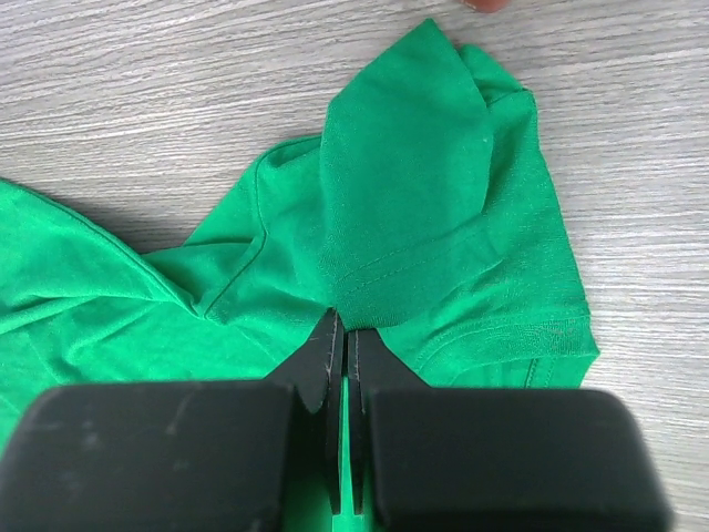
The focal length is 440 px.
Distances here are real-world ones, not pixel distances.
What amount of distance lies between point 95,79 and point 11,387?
264 mm

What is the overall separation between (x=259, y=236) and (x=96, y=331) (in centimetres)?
14.6

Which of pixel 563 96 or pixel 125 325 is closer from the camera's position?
pixel 563 96

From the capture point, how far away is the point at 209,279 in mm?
247

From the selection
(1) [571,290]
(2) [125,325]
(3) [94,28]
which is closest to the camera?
(1) [571,290]

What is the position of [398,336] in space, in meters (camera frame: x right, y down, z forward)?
(0.021, 0.035, 0.217)

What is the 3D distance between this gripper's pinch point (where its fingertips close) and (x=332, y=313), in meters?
0.013

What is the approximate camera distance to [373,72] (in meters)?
0.179

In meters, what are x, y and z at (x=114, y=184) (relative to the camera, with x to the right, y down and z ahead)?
(-0.145, -0.049, 0.259)

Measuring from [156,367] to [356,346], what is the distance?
234mm

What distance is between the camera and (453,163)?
17.2 cm

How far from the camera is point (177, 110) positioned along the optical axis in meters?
0.231

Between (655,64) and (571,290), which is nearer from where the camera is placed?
(655,64)

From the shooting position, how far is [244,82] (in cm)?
21.5

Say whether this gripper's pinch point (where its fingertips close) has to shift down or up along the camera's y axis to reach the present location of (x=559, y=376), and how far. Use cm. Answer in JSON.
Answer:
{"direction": "down", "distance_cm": 3.6}

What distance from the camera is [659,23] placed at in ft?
0.529

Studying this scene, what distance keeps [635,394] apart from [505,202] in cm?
11.6

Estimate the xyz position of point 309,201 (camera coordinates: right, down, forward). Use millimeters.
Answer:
(-23, -32, 214)

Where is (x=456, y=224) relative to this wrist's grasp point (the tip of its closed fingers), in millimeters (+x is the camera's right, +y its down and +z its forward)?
(44, -35, 26)

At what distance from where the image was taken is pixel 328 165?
0.574 ft

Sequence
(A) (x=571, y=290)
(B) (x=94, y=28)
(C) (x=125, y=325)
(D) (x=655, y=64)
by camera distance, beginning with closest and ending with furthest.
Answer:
(D) (x=655, y=64), (A) (x=571, y=290), (B) (x=94, y=28), (C) (x=125, y=325)

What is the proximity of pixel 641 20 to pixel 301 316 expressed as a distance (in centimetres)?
19.4

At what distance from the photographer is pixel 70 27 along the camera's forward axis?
23.4 cm

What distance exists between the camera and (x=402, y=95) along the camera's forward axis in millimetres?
176

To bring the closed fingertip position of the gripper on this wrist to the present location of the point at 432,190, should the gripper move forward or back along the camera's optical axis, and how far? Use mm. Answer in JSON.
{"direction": "forward", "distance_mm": 21}

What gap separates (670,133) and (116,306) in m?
0.314
